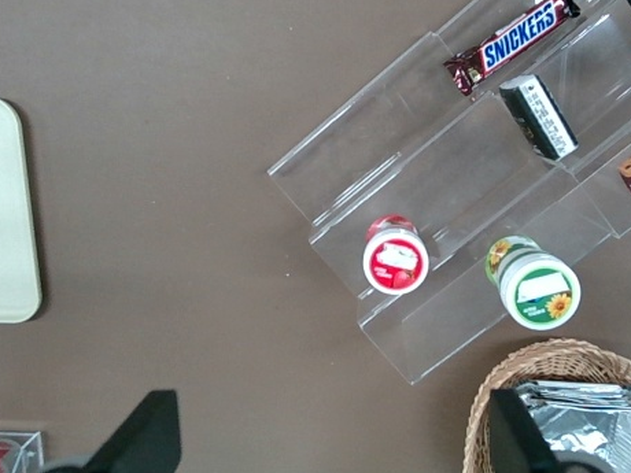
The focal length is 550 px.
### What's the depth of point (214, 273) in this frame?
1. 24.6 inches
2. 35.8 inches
1. 24.6 inches

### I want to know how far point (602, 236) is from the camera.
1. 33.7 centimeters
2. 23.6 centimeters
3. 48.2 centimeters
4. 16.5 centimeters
3. 48.2 centimeters

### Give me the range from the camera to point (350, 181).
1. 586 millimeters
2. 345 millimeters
1. 586 millimeters

